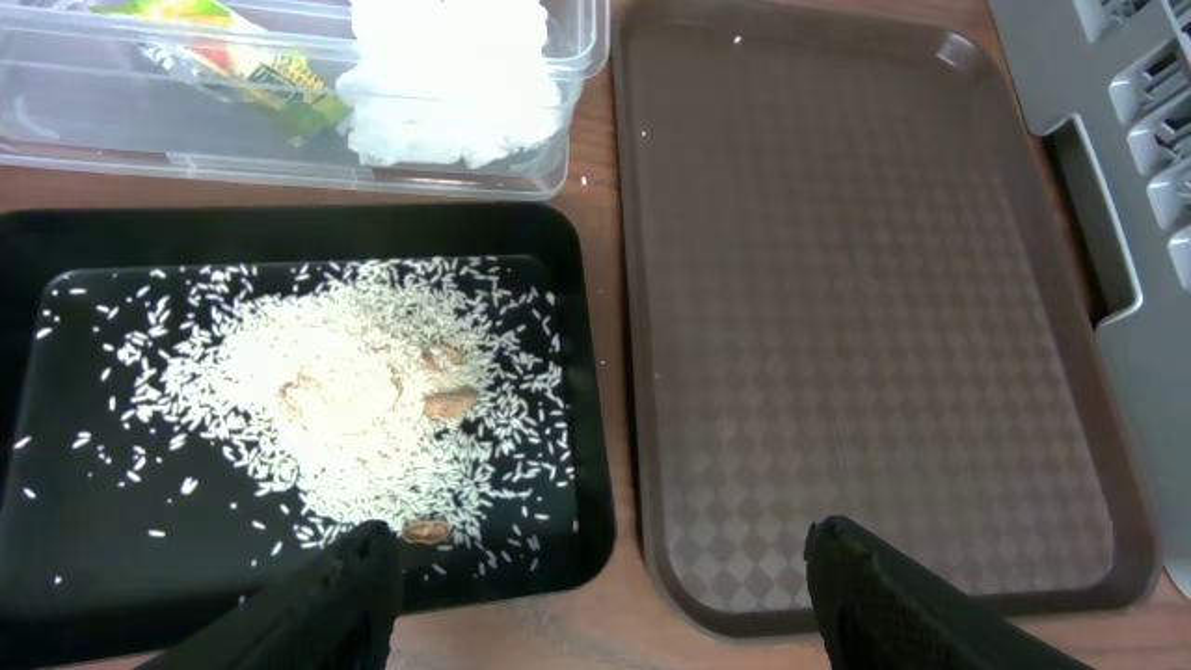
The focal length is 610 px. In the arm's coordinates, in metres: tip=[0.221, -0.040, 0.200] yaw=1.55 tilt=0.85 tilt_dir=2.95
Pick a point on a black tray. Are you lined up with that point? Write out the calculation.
Black tray: at (131, 602)
Where the gripper would land if lowered straight down: (512, 563)
Error right in the image: about -0.157 m
Error up in the image: about -0.018 m
Image right, in the arm's axes = (cos(yaw), sin(yaw)) = (cos(1.55), sin(1.55)) = (0.021, 1.000)
Image up, in the arm's axes = (-sin(yaw), cos(yaw)) = (-1.000, 0.021)
Move = error right * image right + error up * image up = -0.157 * (0.021, 1.000) + (-0.018) * (-1.000, 0.021) = (0.015, -0.157) m
Target = tip + move = (0.221, -0.040) + (0.015, -0.157) = (0.236, -0.197) m
Distance to move = sqrt(0.015^2 + (-0.157)^2) = 0.158 m
Lined up (within 0.02 m)? 0.158 >= 0.02, so no
